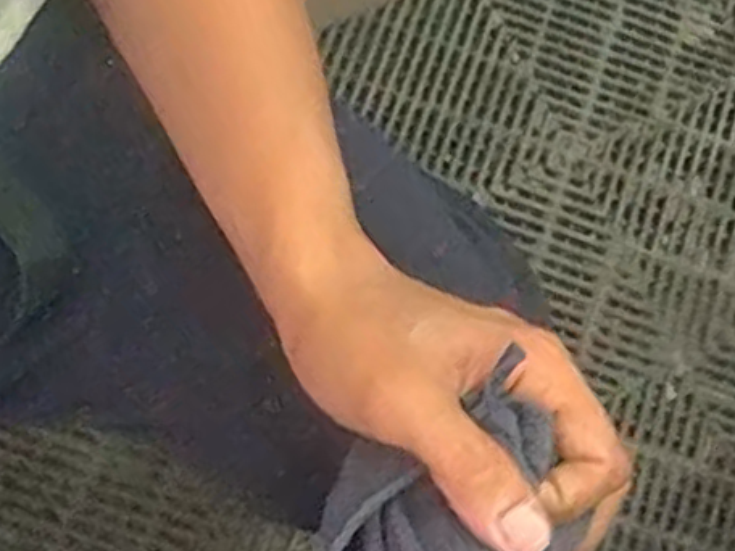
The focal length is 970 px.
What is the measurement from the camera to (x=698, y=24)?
86.3cm

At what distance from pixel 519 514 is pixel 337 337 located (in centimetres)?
8.6

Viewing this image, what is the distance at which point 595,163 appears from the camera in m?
0.835

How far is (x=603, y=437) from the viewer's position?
0.321m

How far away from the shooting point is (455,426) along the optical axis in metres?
0.303

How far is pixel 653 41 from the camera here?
86.0 centimetres

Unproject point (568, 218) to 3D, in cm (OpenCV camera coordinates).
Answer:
(17.4, -5.0, 82.7)

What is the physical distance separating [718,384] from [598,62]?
30.2 cm

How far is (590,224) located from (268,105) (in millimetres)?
507

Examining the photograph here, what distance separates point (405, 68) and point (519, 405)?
1.898 ft

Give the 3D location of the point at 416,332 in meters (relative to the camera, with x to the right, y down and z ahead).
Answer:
(0.017, 0.020, 0.337)

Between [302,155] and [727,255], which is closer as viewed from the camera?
[302,155]

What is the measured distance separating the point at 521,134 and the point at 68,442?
0.449 meters

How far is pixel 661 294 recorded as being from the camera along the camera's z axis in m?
0.822

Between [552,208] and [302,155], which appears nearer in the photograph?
[302,155]

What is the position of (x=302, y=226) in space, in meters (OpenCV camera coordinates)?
(-0.024, -0.019, 0.364)

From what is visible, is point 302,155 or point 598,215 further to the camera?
point 598,215

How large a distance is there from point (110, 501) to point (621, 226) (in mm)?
476

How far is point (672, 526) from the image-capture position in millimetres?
774

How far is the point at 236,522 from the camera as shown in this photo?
2.497 ft

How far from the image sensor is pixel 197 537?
0.762 m
